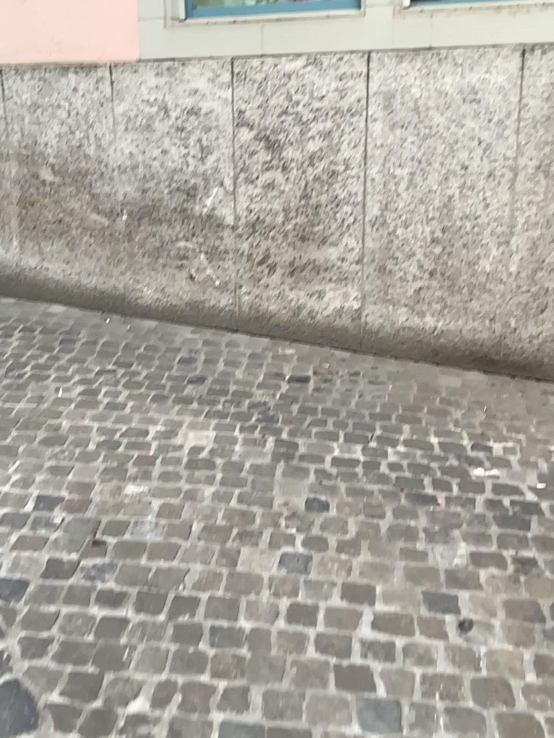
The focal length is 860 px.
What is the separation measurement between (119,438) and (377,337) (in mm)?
1411

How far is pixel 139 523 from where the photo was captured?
2606 mm

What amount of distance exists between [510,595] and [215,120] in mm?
2538

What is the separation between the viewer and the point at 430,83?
3.59 m

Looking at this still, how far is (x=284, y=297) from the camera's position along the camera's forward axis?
13.4ft

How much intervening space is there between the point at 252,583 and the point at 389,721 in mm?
563

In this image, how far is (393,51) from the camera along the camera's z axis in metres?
3.60

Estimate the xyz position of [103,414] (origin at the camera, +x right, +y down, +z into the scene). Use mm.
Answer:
(-670, 175, 3292)

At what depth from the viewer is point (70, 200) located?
4.31m

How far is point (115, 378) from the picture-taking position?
3606 millimetres

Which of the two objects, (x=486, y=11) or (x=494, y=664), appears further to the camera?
(x=486, y=11)

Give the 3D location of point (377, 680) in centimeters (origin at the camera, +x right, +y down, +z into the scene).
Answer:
(23, 72, 204)

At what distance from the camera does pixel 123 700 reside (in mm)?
1973

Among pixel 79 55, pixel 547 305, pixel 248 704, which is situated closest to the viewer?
pixel 248 704

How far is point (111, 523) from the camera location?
2.60 metres

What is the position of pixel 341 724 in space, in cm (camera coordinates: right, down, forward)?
(14, 78, 192)

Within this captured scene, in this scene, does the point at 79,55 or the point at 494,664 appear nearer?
the point at 494,664

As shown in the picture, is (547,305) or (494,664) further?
(547,305)

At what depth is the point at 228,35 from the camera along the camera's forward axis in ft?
12.6

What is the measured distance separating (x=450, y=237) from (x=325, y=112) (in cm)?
78

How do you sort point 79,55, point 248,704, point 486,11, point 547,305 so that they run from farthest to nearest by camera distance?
point 79,55 > point 547,305 > point 486,11 > point 248,704

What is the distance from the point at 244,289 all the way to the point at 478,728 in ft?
8.47

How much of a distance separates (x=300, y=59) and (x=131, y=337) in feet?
4.87
